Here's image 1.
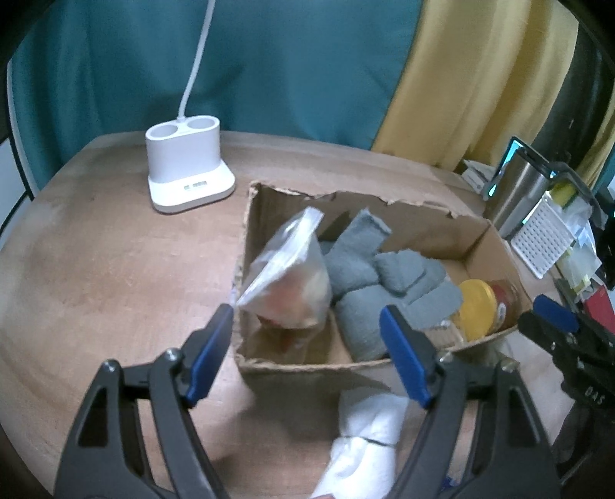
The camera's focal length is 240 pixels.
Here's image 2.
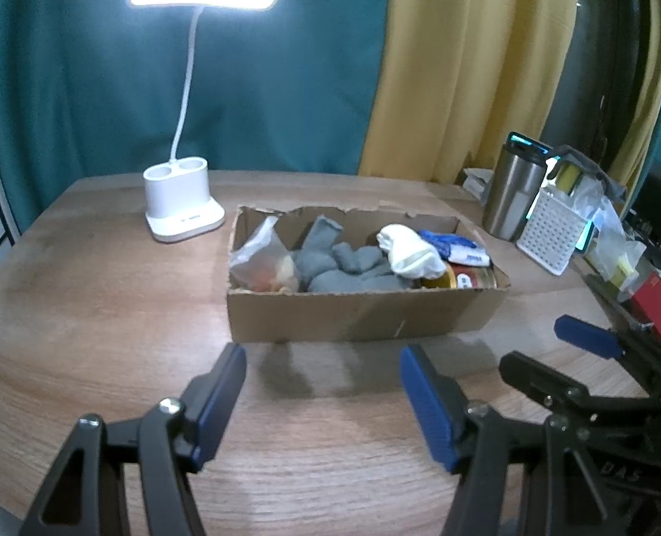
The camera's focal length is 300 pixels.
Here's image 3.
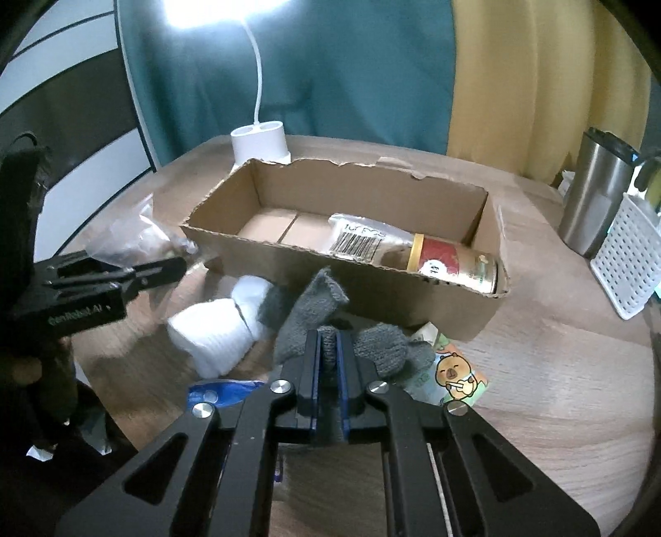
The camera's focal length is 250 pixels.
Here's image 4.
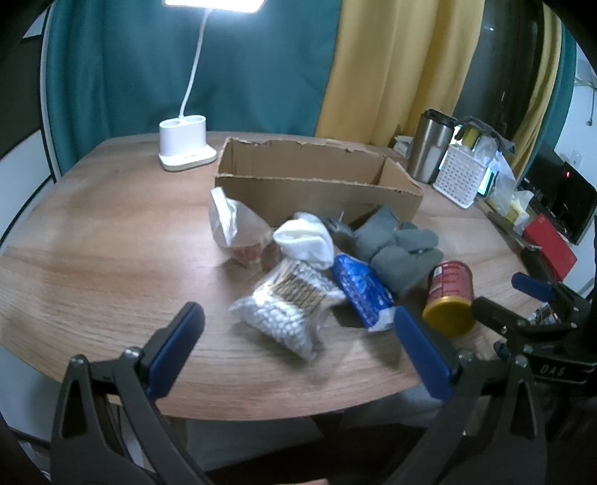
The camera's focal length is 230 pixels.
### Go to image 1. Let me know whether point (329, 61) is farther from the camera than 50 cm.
No.

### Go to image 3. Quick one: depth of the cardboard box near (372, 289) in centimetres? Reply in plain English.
16.1 cm from the camera.

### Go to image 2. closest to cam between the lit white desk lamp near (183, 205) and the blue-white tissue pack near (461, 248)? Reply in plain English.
I'd say the blue-white tissue pack.

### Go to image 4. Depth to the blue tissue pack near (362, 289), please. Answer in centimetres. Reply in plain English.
It's about 17.8 cm away.

